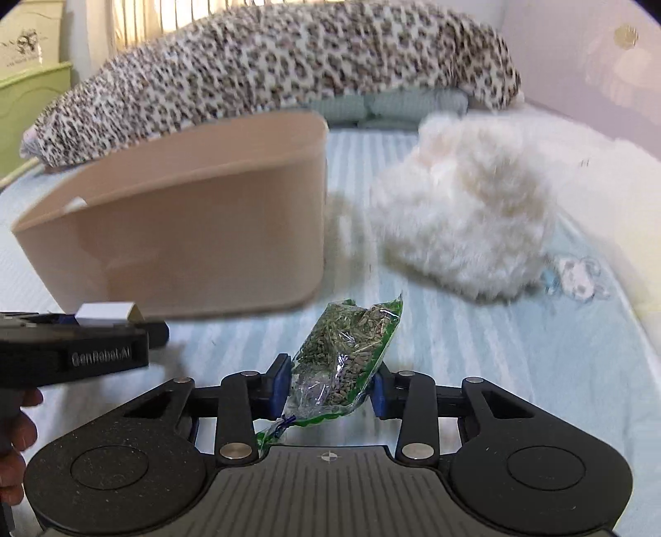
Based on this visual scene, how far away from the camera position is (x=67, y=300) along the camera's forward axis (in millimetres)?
203

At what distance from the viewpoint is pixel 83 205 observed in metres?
0.143

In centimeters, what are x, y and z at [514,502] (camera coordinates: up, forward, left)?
(-3.8, 3.8, -3.3)

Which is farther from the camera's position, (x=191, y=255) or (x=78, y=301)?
(x=78, y=301)

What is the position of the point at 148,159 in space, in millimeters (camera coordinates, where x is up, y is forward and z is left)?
(159, 306, 217)

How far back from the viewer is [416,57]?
492 mm

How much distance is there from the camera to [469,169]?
0.644ft

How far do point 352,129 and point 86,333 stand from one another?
2.197 ft

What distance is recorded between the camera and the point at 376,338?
0.120 m

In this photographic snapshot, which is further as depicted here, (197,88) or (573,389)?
(197,88)

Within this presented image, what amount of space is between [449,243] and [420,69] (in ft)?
1.730

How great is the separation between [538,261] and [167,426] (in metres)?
0.255

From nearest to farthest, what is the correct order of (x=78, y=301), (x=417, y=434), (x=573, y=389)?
(x=417, y=434), (x=573, y=389), (x=78, y=301)

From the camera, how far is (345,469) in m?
0.054

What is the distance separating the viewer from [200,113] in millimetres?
596

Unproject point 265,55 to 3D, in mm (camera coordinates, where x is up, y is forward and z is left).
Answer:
(501, 512, 132)

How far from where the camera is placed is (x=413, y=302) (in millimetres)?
236

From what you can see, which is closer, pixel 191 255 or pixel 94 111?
pixel 191 255

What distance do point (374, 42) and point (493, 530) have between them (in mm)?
725

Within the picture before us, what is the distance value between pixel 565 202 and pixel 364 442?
41.6cm

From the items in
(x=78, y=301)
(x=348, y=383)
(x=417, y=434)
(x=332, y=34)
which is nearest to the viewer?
(x=417, y=434)

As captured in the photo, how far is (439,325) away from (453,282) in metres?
0.038

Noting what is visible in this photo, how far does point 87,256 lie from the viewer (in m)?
0.169
